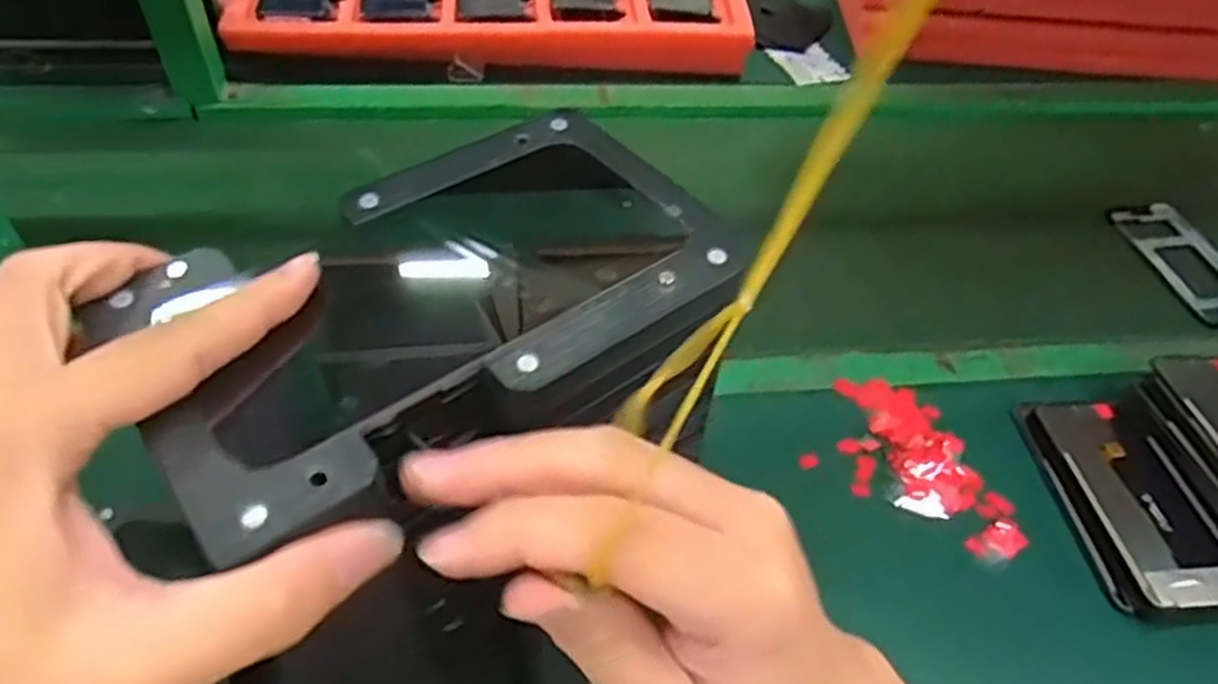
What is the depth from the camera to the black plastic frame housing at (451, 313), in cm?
25.5
